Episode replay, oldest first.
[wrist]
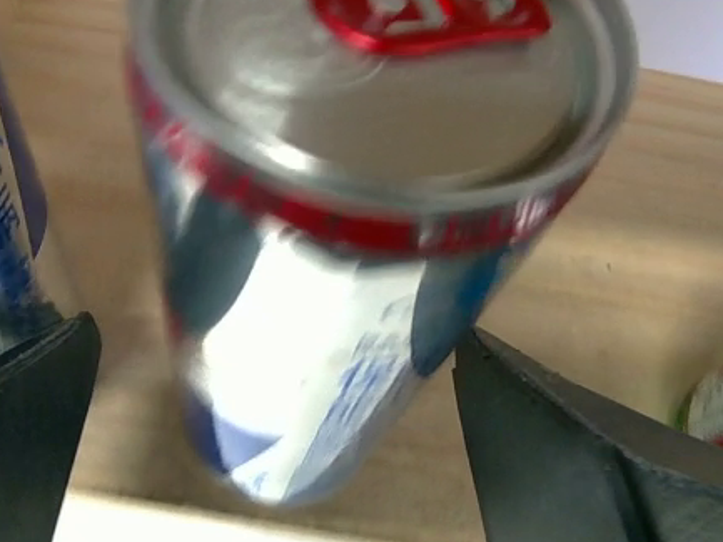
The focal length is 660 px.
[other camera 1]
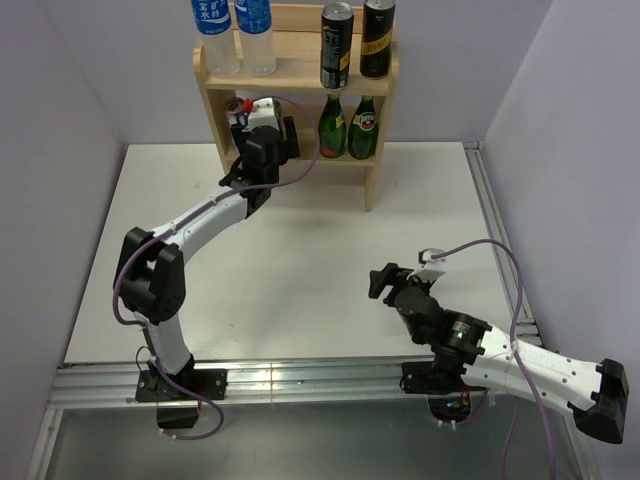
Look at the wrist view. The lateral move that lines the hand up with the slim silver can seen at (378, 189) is 0.5 inches to the right.
